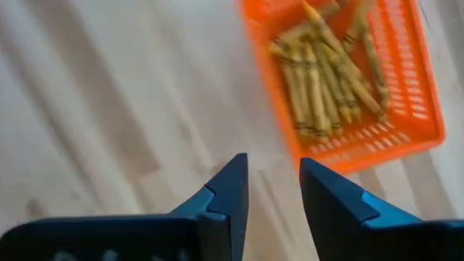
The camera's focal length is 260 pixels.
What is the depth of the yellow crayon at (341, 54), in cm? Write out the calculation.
Physical size ≈ 8.8 cm
Endpoints: (303, 3), (367, 88)
Apparent size = √((367 - 303)² + (88 - 3)²) = 106 px
Depth = focal length × physical size / apparent size = 260 × 8.8 / 106 = 21.6 cm
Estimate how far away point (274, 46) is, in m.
0.217
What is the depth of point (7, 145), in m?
0.264
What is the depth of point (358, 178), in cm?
25.5
